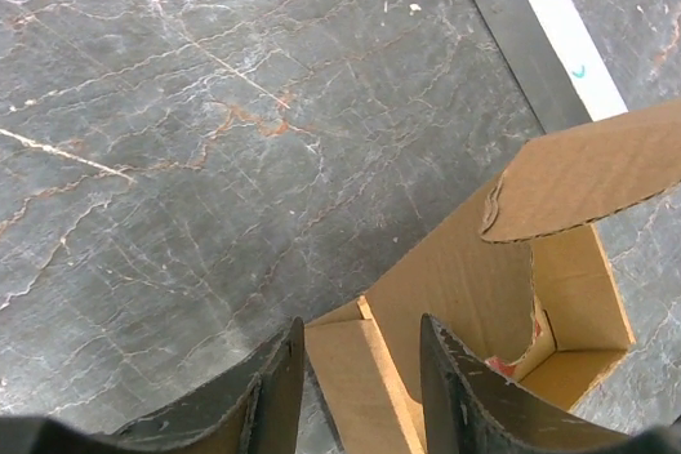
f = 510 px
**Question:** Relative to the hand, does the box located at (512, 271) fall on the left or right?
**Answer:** I'm going with right.

